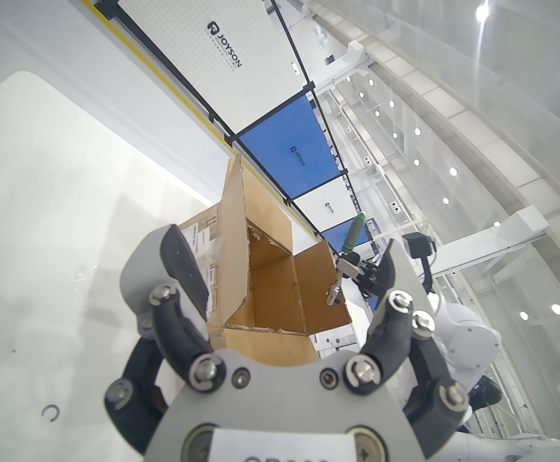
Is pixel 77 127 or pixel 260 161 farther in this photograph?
pixel 260 161

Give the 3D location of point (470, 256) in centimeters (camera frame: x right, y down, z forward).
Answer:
(394.3, 53.7, 425.2)

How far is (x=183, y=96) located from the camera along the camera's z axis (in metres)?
2.05

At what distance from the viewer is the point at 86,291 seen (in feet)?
0.95

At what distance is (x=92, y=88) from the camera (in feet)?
3.78

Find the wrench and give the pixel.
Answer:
(355, 232)

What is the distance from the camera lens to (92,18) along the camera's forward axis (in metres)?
1.31

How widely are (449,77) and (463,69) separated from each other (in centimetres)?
39.7

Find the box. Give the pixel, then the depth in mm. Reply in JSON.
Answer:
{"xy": [262, 271], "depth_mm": 652}

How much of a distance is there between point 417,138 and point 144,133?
6599 mm

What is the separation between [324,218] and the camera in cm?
440.1

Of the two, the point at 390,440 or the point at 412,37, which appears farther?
the point at 412,37

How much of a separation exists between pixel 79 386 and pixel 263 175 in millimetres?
3177

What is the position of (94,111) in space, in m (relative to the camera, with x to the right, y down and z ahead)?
(-1.092, -0.689, 1.118)

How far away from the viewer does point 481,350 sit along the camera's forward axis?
301 mm

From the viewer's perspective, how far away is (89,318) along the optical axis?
0.28 m

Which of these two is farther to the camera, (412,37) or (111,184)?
(412,37)

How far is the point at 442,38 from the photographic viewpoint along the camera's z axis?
3852mm

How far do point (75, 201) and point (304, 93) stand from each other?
8.301ft
